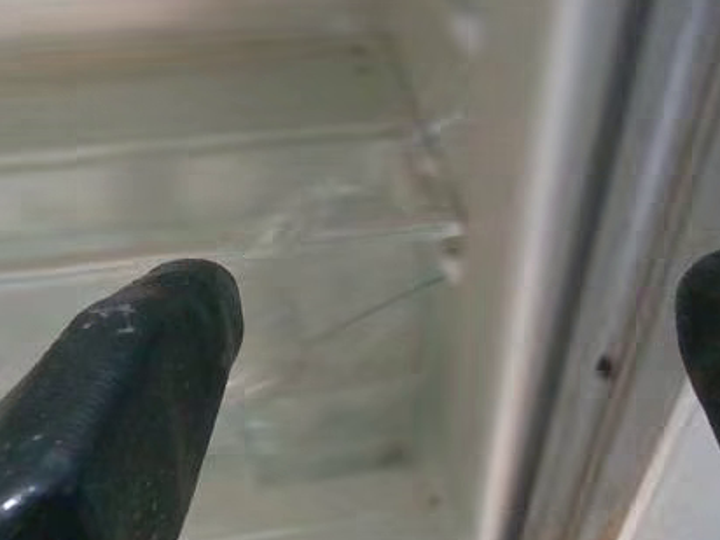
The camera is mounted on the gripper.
- the surface at (x=336, y=411) depth from viewpoint: 18.6 in
- the surface at (x=308, y=249) to the surface at (x=561, y=341) depth separation: 3.9 in
- Euclidean the surface at (x=561, y=341)–the surface at (x=647, y=49): 4.9 in
